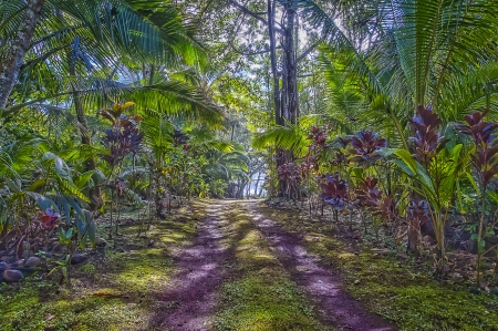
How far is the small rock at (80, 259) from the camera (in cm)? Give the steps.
Endpoints: (70, 259), (87, 257)
Real size ≈ 13.3 cm
Size in the image = sqrt((87 - 70)^2 + (259 - 257)^2) = 17 px
Focal length ≈ 290 px
Distance from the camera = focal length * real size / size in the image = 290 * 13.3 / 17 = 226.9 cm
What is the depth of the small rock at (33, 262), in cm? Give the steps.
Endpoints: (24, 263), (41, 261)
Real size ≈ 12.0 cm
Size in the image = sqrt((41 - 24)^2 + (263 - 261)^2) = 17 px
Distance from the camera = focal length * real size / size in the image = 290 * 12.0 / 17 = 204.7 cm
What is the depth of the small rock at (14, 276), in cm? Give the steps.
Endpoints: (2, 276), (24, 276)
Real size ≈ 14.8 cm
Size in the image = 24 - 2 = 22 px
Distance from the camera = focal length * real size / size in the image = 290 * 14.8 / 22 = 195.1 cm
